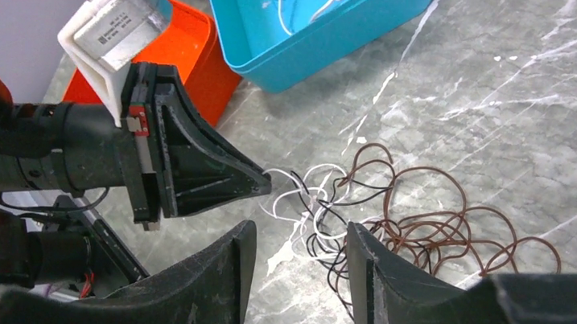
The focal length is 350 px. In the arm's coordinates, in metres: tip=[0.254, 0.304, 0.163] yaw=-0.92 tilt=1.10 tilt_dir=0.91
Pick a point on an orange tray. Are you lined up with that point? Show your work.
Orange tray: pixel (186, 47)
Where the gripper would land if lowered vertically: (391, 239)
Gap right in the image ≈ -0.236 m
Gap up in the image ≈ 0.228 m
Image right, in the arm's axes = (cos(yaw), sin(yaw)) = (cos(-0.92), sin(-0.92)) = (0.606, -0.796)
Image up, in the arm's axes = (-sin(yaw), cos(yaw)) = (0.796, 0.606)
Move = gap right * image right + gap up * image up = -0.236 * (0.606, -0.796) + 0.228 * (0.796, 0.606) = (0.038, 0.326) m
New position = tip + move = (0.254, 0.304) + (0.038, 0.326) = (0.292, 0.630) m
Distance to move = sqrt(0.038^2 + 0.326^2) = 0.328 m
Lined up (within 0.02 m)? 0.328 >= 0.02, so no
